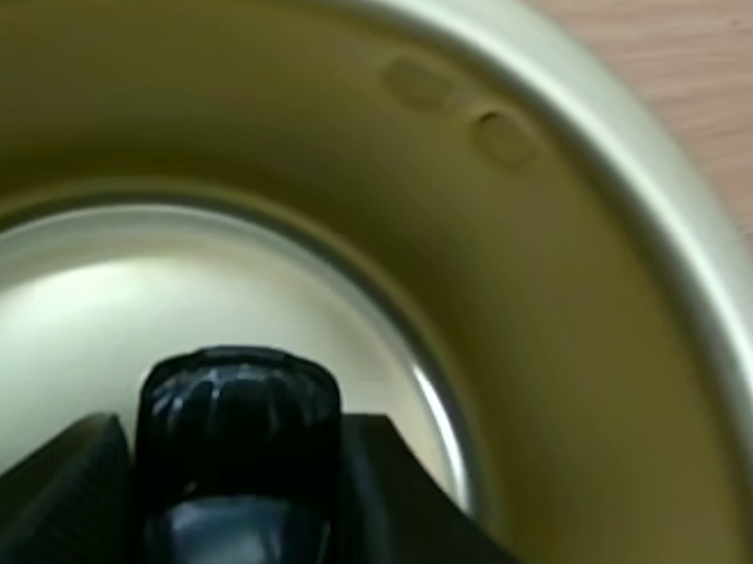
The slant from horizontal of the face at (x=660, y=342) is 81 degrees.
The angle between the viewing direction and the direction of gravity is 23 degrees.
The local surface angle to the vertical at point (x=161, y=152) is 11 degrees.
